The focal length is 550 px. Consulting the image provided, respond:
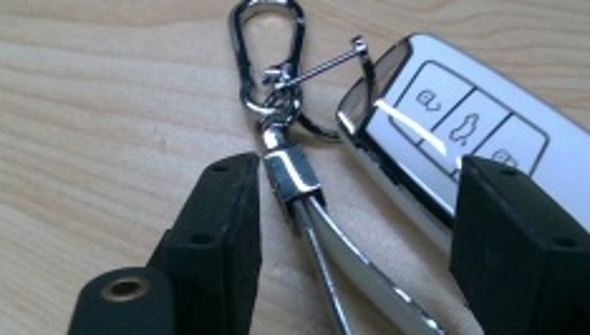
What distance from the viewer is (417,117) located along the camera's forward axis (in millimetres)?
123

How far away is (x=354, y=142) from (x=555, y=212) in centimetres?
5.8

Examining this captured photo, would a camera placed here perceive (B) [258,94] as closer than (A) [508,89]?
No

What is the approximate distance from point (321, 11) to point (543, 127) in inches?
2.94

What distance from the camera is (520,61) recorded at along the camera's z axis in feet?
0.485

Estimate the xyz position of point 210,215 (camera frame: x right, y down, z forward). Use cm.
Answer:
(-1.2, 0.7, 8.0)

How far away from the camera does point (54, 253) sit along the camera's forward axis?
0.130 metres

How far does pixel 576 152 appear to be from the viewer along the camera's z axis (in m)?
0.113

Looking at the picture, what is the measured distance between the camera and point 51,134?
0.485 feet

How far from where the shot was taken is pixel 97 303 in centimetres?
6.6

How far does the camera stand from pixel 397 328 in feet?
0.375

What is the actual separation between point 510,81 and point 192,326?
91mm

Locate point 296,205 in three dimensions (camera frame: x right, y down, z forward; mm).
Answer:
(0, 9, 124)

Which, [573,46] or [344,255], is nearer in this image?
[344,255]

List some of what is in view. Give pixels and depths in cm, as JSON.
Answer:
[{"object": "white strap", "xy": [374, 295], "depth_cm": 11.5}, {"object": "white car key fob", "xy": [497, 132], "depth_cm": 11.8}, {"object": "silver carabiner", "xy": [268, 36], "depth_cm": 15.9}]

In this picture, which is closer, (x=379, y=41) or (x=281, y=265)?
(x=281, y=265)

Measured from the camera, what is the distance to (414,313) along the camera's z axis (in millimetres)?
112
